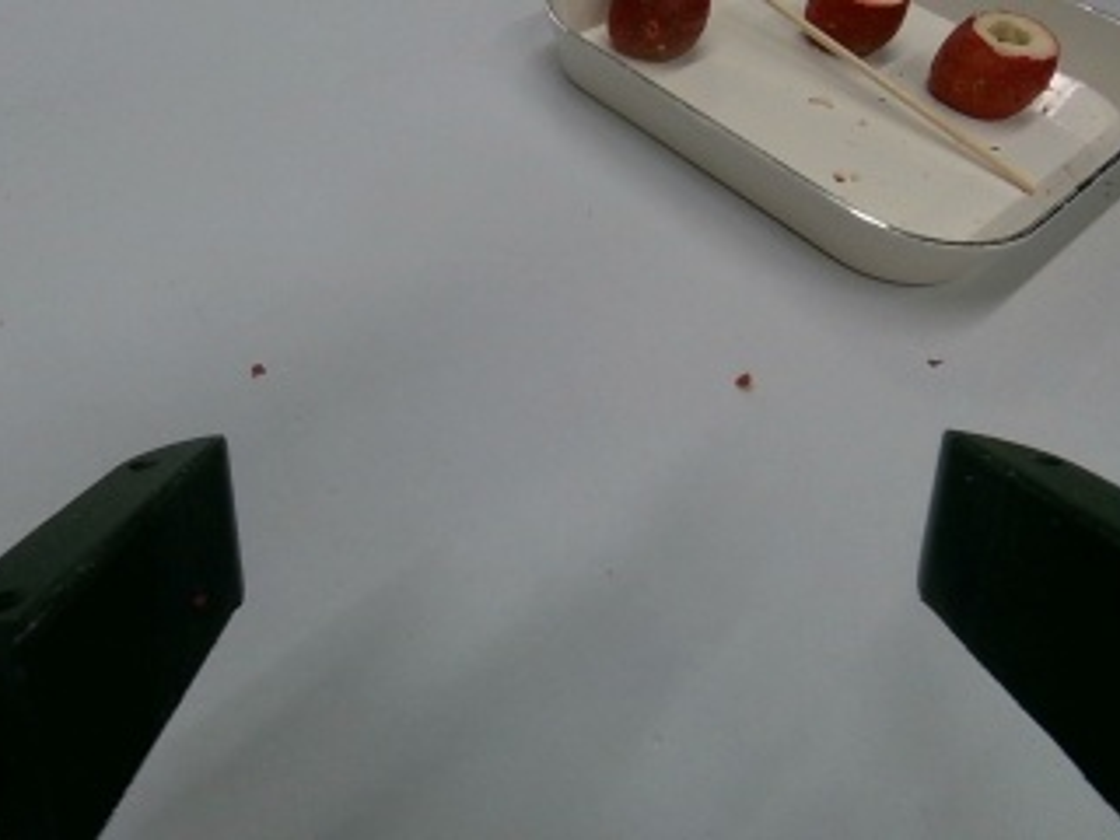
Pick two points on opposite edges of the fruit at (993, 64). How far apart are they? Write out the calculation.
True size ~ 3.0 cm
Edges: (946, 41), (1043, 89)
Size in the image = sqrt((1043 - 946)**2 + (89 - 41)**2) = 108 px
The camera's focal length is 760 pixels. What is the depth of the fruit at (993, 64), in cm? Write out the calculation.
Depth = focal length * true size / size in the image = 760 * 3.0 / 108 = 21.1 cm
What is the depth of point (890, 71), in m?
0.23
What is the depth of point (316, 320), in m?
0.16
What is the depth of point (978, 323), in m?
0.17
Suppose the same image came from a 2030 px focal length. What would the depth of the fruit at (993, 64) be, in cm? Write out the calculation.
Depth = focal length * true size / size in the image = 2030 * 3.0 / 108 = 56.4 cm
